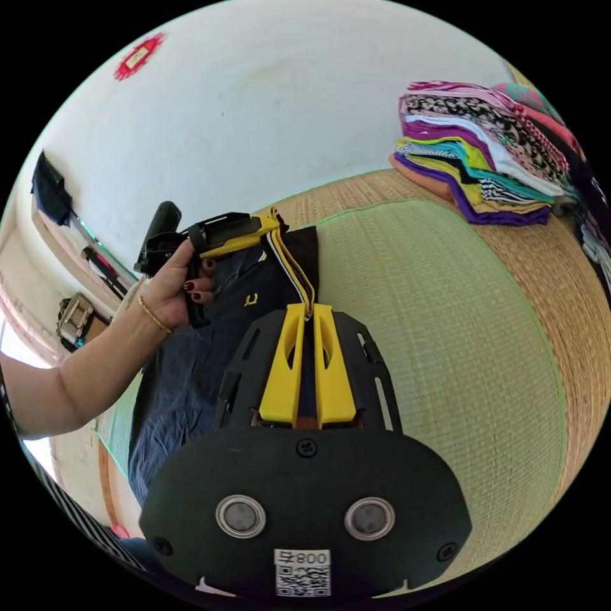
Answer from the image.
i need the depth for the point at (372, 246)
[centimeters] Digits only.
29.4
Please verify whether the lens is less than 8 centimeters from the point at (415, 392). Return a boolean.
False
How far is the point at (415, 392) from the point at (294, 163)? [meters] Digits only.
0.694
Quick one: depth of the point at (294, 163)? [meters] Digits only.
0.488
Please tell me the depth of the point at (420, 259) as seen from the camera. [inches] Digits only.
9.5
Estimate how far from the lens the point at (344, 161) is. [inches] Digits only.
18.9
